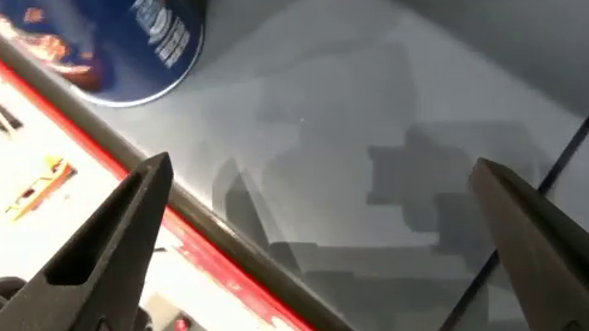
1. Measure the point at x=184, y=52 to the point at x=389, y=114, straight line. Report lengths in m. Digits only.
0.095
2. What distance separates the point at x=373, y=202 from the point at x=16, y=0? Report lengths in m. Digits only.
0.139
3. Measure the point at x=312, y=280 to the point at x=131, y=95, straight line. Report lengths in m. Digits only.
0.112
4. distance from camera to the point at x=211, y=209? Report lengths in m. Digits only.
0.171
